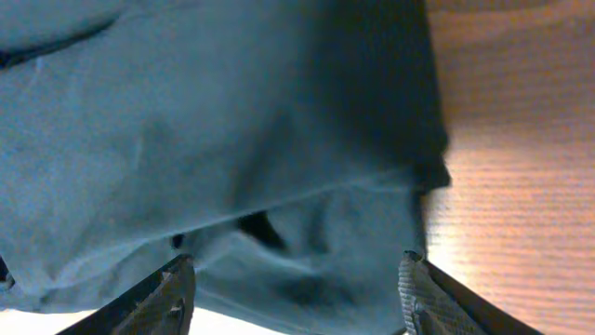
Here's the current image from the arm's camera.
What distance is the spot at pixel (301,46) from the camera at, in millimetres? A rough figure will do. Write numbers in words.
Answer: One hundred thirty-one millimetres
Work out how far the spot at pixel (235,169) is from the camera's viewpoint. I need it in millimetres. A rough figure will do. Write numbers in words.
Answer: One hundred fifty-nine millimetres
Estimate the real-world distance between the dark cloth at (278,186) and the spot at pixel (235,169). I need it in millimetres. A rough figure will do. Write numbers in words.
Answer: Twenty-five millimetres
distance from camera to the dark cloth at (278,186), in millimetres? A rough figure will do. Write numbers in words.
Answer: One hundred fifty-two millimetres
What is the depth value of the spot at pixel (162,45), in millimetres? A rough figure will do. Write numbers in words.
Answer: One hundred fifty-one millimetres
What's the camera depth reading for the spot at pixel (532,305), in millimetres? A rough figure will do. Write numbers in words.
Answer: One hundred forty-two millimetres
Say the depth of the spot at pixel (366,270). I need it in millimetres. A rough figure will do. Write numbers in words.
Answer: One hundred fifty-six millimetres
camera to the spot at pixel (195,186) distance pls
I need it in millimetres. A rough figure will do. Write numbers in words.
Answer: One hundred sixty-eight millimetres
